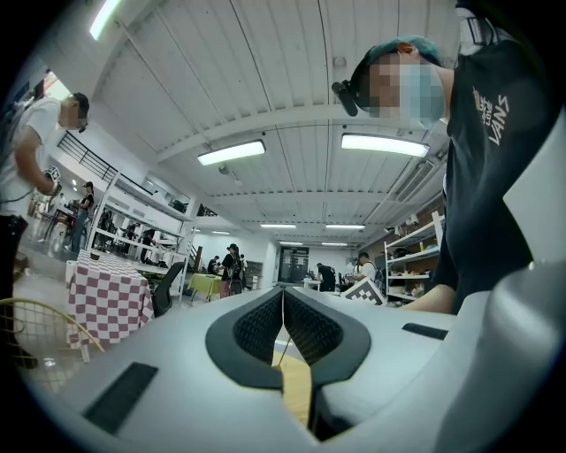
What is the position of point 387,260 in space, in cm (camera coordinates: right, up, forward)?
(305.0, -107.0, 327.7)

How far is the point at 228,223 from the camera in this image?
5.297 m

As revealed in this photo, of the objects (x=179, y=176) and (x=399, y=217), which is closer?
(x=179, y=176)

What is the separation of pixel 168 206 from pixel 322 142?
10.633 ft

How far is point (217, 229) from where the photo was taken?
18.918 ft

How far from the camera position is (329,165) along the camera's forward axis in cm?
237.5

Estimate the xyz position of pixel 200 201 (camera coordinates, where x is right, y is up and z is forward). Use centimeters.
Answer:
(-253.1, 69.7, 362.6)

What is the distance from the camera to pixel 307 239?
205.33 inches

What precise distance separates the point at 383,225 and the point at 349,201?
104.07 inches

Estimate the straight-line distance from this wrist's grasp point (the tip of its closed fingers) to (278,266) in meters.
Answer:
5.593

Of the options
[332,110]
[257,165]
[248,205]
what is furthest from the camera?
[248,205]

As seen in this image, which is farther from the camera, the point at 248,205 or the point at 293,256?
the point at 293,256

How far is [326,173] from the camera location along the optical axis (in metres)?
2.619

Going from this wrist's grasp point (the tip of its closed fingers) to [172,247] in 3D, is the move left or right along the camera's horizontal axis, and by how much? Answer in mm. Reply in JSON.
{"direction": "left", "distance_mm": 2365}

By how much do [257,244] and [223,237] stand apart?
5.580 feet

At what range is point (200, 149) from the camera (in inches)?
86.77

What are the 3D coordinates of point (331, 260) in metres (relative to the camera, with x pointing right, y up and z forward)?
(1.870, -1.442, 5.029)

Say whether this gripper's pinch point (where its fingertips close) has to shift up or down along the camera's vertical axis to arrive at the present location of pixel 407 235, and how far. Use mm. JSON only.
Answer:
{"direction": "down", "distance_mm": 216}

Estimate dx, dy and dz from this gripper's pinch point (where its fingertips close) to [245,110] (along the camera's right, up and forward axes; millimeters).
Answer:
(-556, 1678, 1405)

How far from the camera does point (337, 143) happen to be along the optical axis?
6.269 feet

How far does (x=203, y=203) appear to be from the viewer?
12.376 ft

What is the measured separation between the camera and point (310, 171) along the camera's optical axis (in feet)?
8.576

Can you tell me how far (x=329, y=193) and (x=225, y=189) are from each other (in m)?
2.851

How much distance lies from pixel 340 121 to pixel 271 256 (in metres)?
4.936

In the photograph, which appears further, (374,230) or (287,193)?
(374,230)

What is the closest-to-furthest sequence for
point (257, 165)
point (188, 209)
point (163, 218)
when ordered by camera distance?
point (257, 165)
point (188, 209)
point (163, 218)

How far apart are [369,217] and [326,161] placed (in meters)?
2.621
